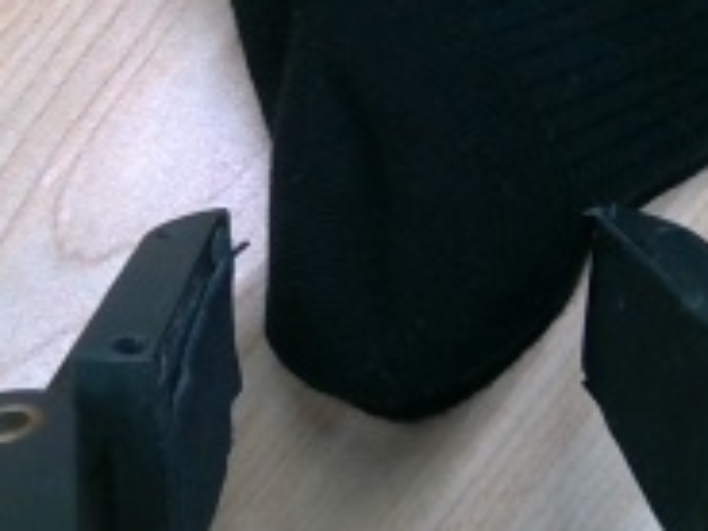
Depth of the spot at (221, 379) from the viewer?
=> About 0.091 metres.
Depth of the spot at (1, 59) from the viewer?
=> About 0.129 metres.
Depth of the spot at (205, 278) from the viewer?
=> About 0.088 metres.
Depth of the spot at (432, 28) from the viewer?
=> About 0.121 metres.
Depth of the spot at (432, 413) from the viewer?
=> About 0.123 metres.
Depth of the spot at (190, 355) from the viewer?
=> About 0.079 metres.
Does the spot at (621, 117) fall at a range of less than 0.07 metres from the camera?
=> No.
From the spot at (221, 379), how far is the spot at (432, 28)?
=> About 0.061 metres.
